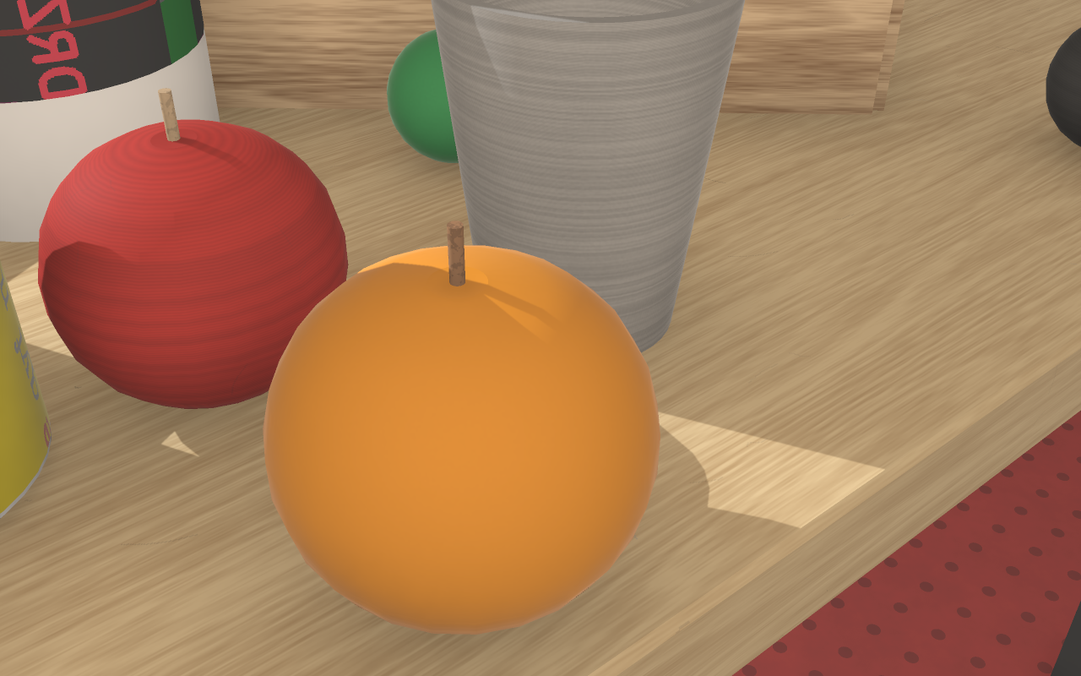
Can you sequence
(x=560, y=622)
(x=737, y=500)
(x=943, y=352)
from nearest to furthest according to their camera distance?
1. (x=560, y=622)
2. (x=737, y=500)
3. (x=943, y=352)

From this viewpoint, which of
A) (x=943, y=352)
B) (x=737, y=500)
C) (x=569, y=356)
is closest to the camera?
(x=569, y=356)

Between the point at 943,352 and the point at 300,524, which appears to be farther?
the point at 943,352

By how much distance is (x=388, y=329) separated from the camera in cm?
17.0

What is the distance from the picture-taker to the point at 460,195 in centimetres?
33.2

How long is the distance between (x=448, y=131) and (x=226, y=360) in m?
0.127

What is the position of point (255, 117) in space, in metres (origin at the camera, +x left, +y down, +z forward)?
(0.094, -0.073, 0.376)

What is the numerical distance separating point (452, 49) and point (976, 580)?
4.536 ft

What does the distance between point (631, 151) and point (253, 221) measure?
75mm

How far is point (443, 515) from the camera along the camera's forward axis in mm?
163

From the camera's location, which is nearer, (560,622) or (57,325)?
(560,622)

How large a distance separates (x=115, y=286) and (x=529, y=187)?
0.083 meters

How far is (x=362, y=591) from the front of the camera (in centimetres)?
17.5

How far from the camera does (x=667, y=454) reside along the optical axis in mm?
238

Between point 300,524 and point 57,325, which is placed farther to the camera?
point 57,325

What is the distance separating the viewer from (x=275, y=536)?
0.714 ft

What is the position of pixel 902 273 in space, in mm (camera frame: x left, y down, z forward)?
(-95, -17, 298)

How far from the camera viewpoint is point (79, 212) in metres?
0.218

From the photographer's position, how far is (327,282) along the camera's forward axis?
234 millimetres

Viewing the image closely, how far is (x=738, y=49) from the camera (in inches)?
14.50

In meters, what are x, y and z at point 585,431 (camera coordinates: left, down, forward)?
(-0.007, 0.014, 0.169)

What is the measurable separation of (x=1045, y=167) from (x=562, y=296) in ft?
0.759

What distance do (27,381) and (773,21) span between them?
0.250m
